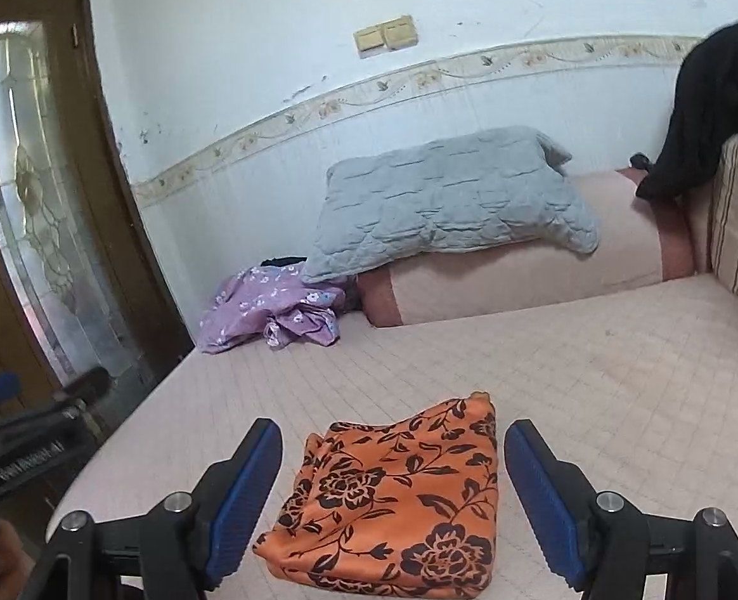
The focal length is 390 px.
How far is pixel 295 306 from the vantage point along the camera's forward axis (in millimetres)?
875

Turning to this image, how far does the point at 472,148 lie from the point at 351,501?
806 mm

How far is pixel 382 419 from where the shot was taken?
57.7 cm

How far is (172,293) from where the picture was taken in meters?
1.391

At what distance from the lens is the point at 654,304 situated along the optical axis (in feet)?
2.034

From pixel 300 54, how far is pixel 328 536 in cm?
119.0

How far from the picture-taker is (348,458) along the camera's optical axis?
447mm

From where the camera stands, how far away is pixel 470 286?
0.824m

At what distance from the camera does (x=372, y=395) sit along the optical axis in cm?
64.5

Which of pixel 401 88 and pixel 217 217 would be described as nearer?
pixel 401 88

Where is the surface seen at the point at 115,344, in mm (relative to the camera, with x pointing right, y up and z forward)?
(-875, -140, 1125)

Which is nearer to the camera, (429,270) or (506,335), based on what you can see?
(506,335)

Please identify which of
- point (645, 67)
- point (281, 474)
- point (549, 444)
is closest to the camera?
point (549, 444)

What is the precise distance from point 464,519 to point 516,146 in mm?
778

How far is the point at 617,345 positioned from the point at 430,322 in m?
0.432

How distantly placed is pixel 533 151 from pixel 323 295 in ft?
1.874

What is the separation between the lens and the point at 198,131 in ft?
3.867

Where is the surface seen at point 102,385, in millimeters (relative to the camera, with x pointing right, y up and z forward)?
(-150, -45, 176)

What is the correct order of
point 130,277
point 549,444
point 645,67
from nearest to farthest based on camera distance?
1. point 549,444
2. point 645,67
3. point 130,277

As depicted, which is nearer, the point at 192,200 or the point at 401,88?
the point at 401,88

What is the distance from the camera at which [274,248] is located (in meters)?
1.296

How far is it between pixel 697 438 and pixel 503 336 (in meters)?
0.412

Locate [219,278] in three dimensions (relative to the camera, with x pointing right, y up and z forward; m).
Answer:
(-0.574, 0.087, 1.418)
